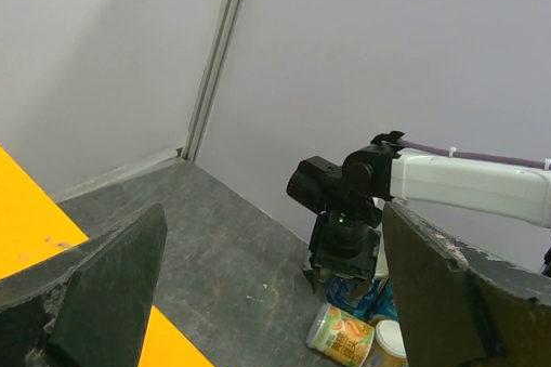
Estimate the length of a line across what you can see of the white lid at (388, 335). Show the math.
Real size ~ 5.5 cm
Opposite edges: (385, 321), (393, 356)
Size in pixels = sqrt((393 - 385)**2 + (356 - 321)**2) = 36 px
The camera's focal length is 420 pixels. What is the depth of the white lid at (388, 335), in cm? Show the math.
Distance from the camera = focal length * real size / size in pixels = 420 * 5.5 / 36 = 64.2 cm
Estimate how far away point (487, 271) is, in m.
0.084
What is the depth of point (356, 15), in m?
0.811
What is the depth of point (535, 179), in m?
0.423
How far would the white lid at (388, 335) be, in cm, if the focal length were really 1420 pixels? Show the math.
Distance from the camera = focal length * real size / size in pixels = 1420 * 5.5 / 36 = 216.9 cm
